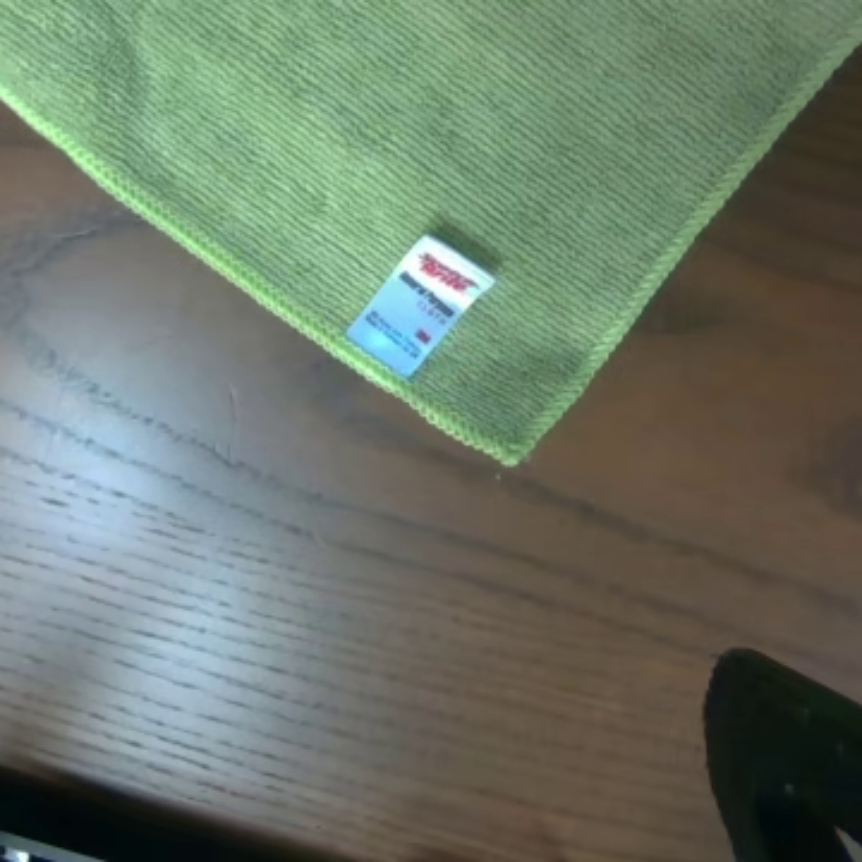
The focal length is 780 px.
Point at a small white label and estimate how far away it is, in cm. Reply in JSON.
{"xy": [434, 286], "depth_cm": 20.4}
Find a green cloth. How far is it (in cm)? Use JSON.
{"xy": [312, 130], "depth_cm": 19.9}
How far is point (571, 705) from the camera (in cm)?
23.4
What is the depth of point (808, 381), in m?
0.20
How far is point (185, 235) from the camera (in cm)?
20.8
